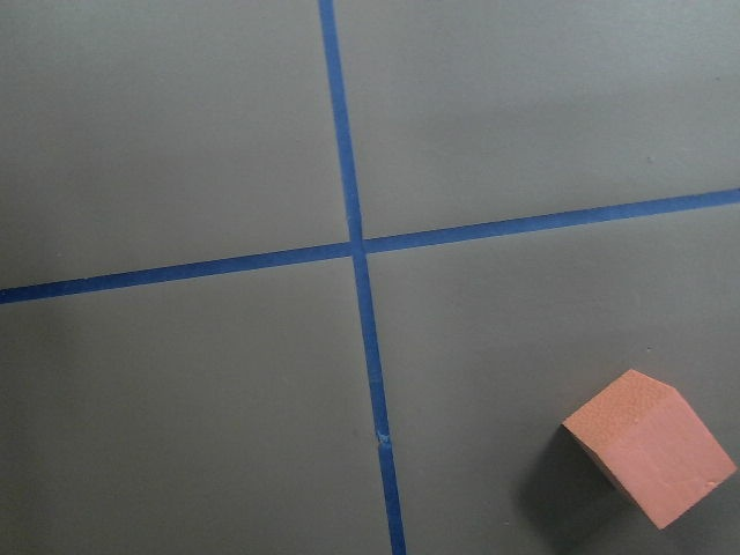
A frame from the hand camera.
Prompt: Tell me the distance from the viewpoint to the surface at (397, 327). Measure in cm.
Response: 36.9

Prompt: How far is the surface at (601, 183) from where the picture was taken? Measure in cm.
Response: 36.6

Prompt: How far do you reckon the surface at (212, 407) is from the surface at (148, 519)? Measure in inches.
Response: 3.6

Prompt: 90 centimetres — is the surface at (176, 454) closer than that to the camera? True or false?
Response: True.

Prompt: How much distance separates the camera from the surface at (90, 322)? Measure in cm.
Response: 37.0

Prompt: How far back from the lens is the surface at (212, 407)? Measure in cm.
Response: 37.0

